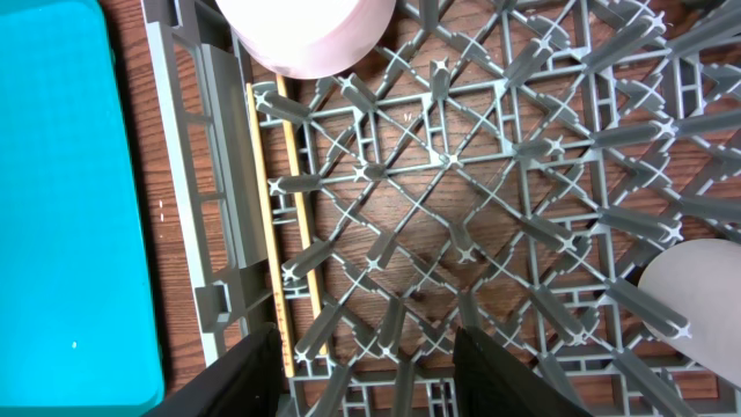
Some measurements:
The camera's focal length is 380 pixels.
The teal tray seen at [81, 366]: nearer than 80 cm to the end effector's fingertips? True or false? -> true
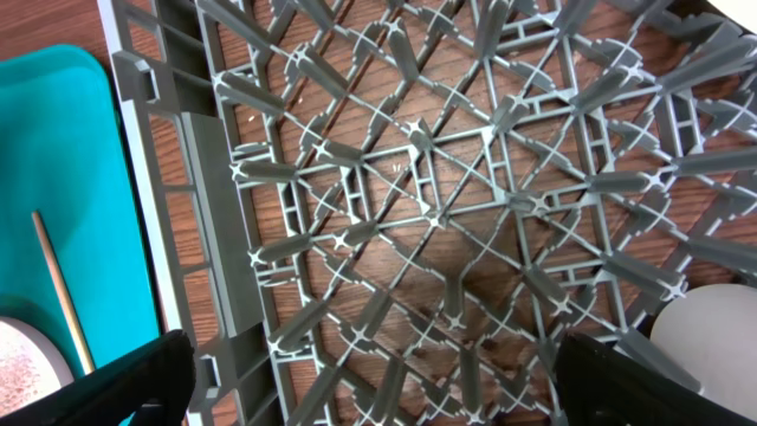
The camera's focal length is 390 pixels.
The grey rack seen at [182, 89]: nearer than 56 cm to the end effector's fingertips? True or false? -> true
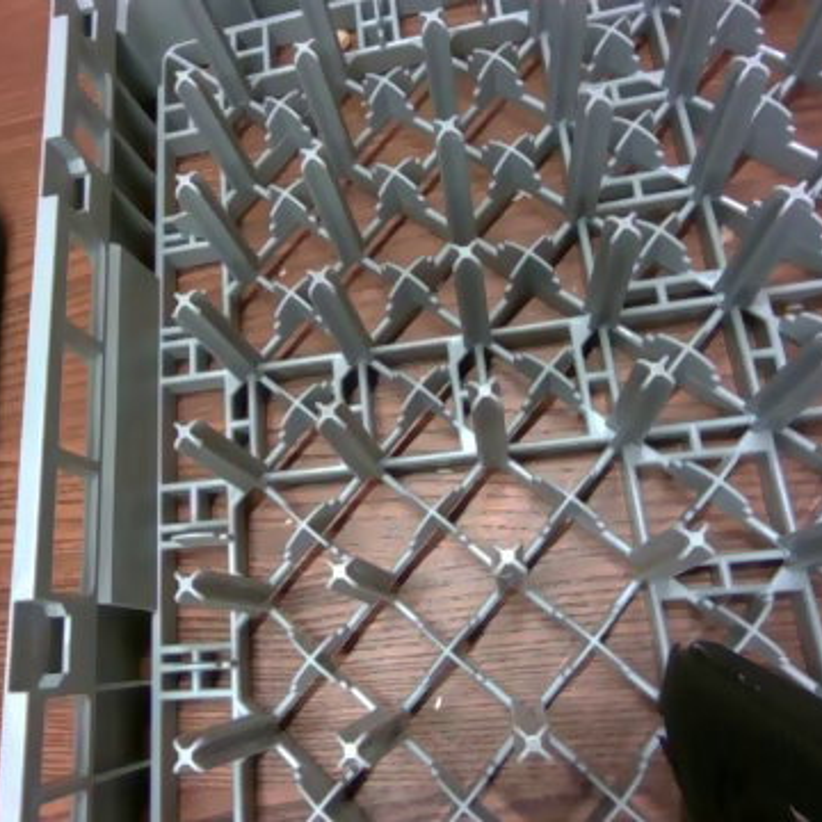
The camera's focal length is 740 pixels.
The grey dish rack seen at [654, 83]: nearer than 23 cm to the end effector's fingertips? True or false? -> false
